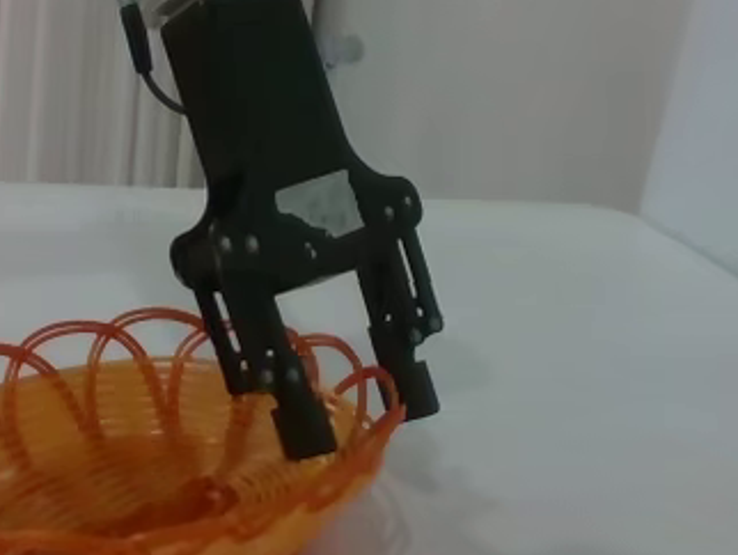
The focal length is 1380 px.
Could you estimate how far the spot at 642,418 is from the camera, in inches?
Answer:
22.1 inches
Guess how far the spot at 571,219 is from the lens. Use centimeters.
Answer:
83.6 centimeters
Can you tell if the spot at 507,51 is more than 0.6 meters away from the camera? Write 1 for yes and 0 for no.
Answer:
1
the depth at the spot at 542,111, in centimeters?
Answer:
129.6 centimeters
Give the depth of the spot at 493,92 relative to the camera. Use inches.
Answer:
54.7 inches
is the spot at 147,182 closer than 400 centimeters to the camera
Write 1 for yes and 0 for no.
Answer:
1
